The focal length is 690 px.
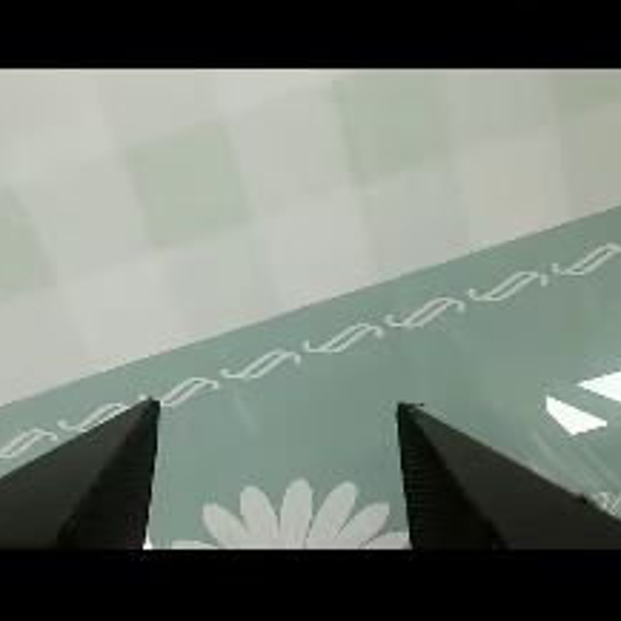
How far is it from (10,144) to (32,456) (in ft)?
0.41

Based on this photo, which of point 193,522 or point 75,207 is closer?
point 75,207

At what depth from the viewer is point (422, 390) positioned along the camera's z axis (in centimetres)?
28.9

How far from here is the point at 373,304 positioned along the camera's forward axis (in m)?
0.27

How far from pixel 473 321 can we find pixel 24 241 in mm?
175

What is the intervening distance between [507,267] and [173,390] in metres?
0.14

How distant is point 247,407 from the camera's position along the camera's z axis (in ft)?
0.92

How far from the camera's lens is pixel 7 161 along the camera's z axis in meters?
0.23

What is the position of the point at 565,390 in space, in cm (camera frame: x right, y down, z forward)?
(10.9, 3.4, 29.8)

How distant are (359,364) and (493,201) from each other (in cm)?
8.2

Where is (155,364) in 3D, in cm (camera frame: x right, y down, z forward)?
(-6.1, 2.1, 26.8)

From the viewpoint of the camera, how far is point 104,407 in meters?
0.27

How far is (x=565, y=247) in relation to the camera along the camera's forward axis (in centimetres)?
27.6

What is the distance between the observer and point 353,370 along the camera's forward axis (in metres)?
0.28

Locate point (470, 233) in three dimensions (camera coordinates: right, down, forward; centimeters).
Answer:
(6.2, -3.0, 26.8)

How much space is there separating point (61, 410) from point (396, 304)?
5.47 inches

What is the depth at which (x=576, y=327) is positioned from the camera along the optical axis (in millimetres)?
289

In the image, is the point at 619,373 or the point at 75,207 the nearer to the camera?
the point at 75,207

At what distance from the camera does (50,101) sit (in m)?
0.23

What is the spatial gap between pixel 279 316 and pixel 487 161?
0.321ft
